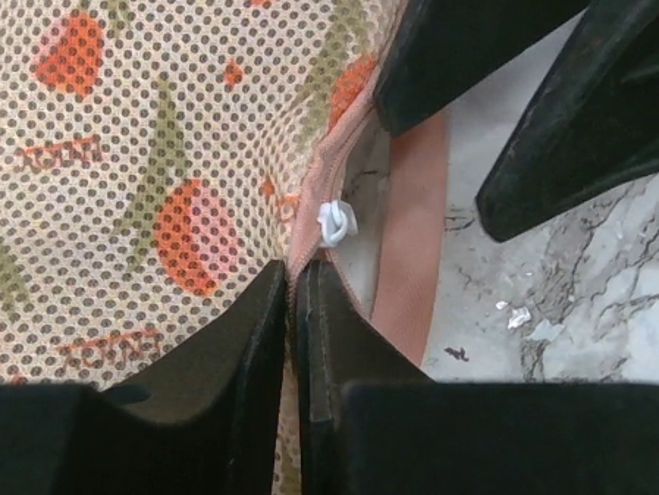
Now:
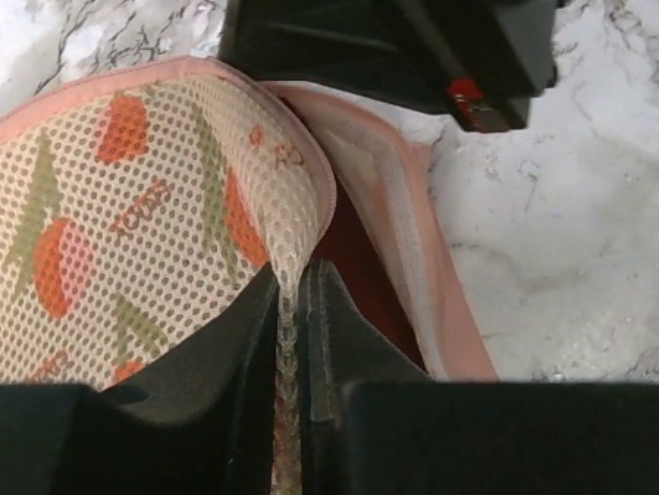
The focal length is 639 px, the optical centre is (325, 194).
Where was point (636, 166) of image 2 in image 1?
hidden
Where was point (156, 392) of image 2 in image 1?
on the gripper
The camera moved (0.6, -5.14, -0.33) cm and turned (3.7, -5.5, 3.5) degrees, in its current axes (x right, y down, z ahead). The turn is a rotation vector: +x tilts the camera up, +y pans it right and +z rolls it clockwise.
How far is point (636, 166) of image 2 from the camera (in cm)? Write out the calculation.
Match in image 1: hidden, so can't triangulate
Estimated depth ≈ 24.4 cm
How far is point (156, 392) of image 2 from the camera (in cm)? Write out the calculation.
Match in image 1: it moves with the camera, so can't triangulate
Estimated depth ≈ 7.3 cm
